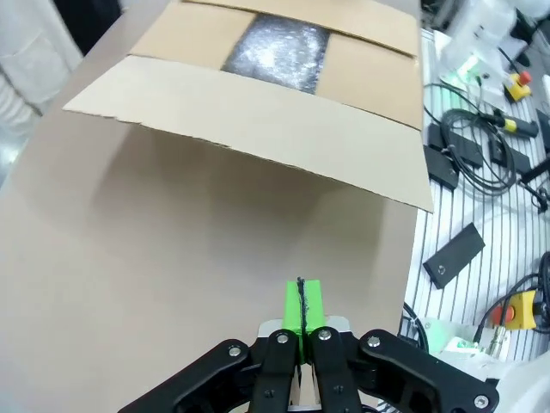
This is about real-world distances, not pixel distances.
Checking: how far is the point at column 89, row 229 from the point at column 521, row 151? 954 mm.
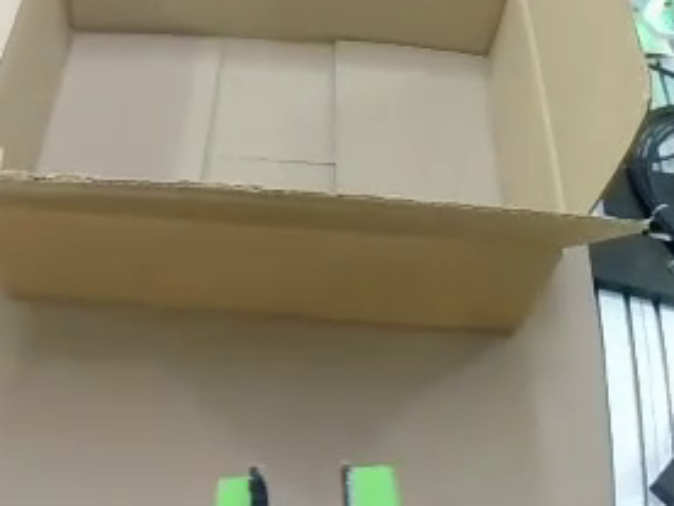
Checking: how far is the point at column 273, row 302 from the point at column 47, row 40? 271 mm.
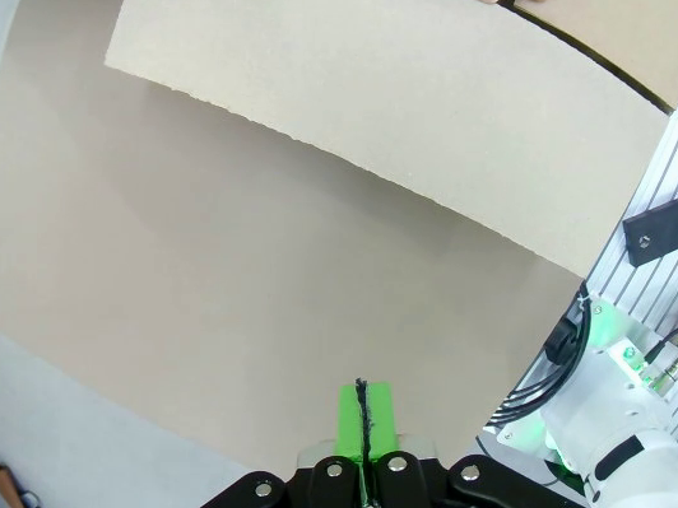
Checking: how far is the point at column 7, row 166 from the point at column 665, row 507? 712 mm.
